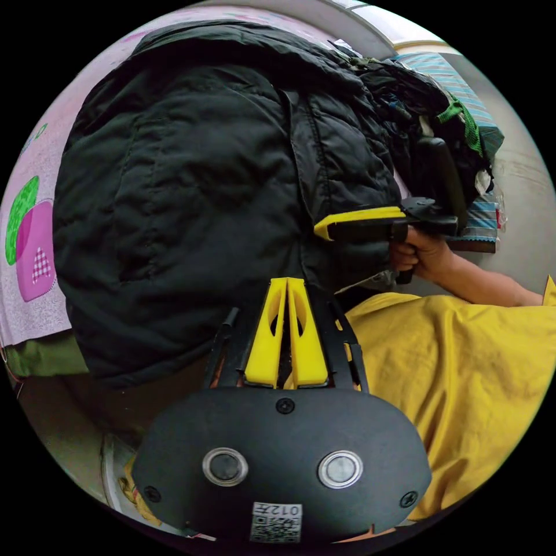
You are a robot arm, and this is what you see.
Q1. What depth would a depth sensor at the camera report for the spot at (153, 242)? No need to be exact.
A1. 132 mm

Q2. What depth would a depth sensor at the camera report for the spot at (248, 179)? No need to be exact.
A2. 180 mm

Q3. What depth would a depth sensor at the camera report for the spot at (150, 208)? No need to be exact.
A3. 124 mm

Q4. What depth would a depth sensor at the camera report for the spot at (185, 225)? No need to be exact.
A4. 150 mm

